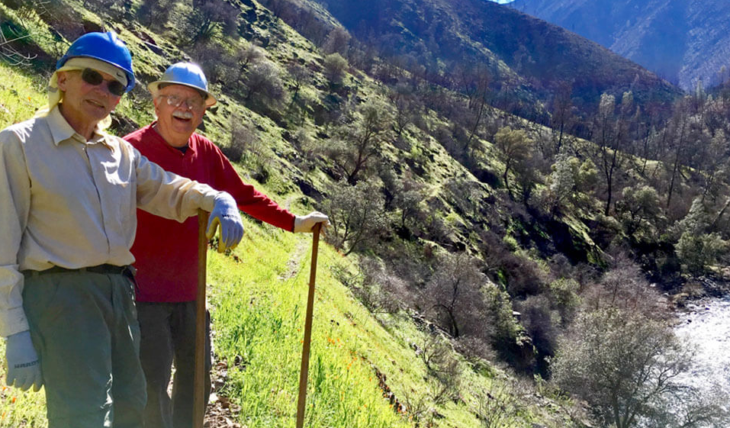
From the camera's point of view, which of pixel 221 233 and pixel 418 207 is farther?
pixel 418 207

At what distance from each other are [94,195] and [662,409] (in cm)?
2885

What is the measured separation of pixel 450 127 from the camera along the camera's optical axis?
72.7 meters

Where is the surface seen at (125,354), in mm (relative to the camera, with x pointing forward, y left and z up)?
(2259, 1248, -732)

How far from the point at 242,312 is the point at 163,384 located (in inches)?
136

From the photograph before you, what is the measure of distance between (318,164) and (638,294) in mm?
32487

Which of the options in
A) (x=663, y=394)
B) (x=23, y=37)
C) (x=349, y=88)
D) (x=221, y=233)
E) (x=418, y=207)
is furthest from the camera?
(x=349, y=88)

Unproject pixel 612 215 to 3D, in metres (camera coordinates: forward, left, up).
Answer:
(61.28, -35.18, -0.22)

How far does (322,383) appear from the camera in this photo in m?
5.31

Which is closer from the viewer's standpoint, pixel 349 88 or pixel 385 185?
pixel 385 185

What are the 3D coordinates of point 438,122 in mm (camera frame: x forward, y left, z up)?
(72555, -12287, 15339)

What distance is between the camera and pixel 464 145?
67.0m

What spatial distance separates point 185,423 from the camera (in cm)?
303

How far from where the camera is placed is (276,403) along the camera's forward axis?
179 inches

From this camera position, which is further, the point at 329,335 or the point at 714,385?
the point at 714,385

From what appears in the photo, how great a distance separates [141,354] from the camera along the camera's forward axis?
8.85ft

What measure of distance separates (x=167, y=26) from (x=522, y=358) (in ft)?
173

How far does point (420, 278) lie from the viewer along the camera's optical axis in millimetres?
31985

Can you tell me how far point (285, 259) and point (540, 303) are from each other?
27.6 meters

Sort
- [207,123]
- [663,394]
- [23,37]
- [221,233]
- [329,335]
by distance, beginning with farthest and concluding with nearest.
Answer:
[207,123], [663,394], [23,37], [329,335], [221,233]

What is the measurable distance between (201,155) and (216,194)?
968mm

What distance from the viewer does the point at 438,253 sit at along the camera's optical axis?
122 ft

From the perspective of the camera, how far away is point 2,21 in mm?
14268
